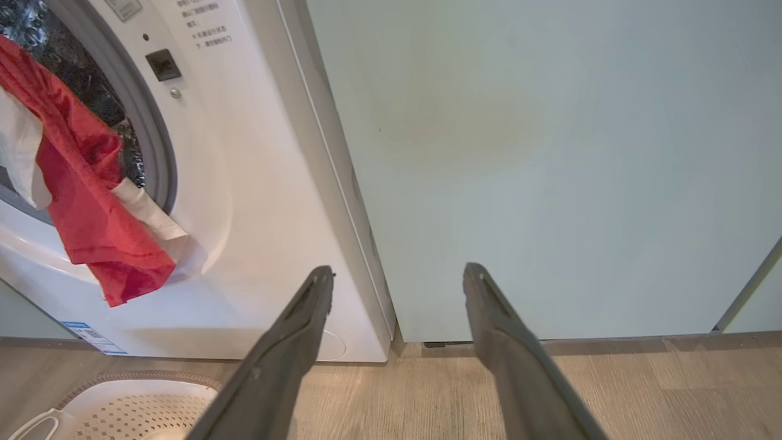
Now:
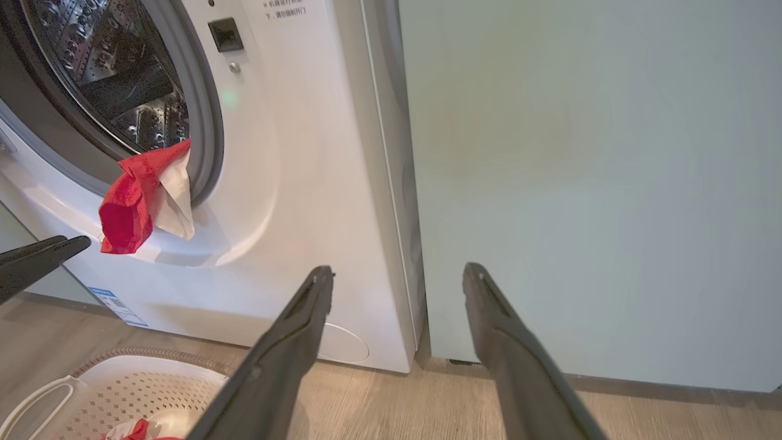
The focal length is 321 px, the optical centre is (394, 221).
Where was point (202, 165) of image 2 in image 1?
[158, 185]
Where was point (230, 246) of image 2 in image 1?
[197, 262]
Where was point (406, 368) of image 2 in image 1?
[383, 357]
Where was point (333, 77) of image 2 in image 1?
[266, 95]
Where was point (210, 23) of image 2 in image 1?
[147, 56]
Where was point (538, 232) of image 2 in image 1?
[473, 213]
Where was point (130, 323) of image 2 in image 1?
[108, 353]
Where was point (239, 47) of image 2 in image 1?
[177, 75]
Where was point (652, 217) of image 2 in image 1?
[568, 188]
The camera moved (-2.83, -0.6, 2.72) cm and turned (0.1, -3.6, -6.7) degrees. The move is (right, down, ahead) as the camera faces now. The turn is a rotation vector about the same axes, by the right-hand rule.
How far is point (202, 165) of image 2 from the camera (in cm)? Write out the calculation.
Match in image 1: (158, 185)
Lens distortion: small
Corrected for the turn = (158, 185) rotated by (-0.1, 3.6, 6.7) degrees = (193, 162)
Parallax in x = 193 − 202 = -9 px, too small to triangulate
Estimated depth ≈ 33.4 cm
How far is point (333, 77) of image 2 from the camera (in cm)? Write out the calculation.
Match in image 1: (266, 95)
Lens distortion: small
Corrected for the turn = (266, 95) rotated by (-0.1, 3.6, 6.7) degrees = (304, 86)
Parallax in x = 304 − 333 = -29 px
Pixels from centre = 304 − 394 = -90 px
Depth = (focal length × move right − pixels from centre × move ahead) ÷ parallax = (321 × (-2.83) − (-90) × 2.72) ÷ (-29) = (-908.43 − (-244.8)) ÷ (-29) = -663.63 ÷ (-29) = 22.9 cm
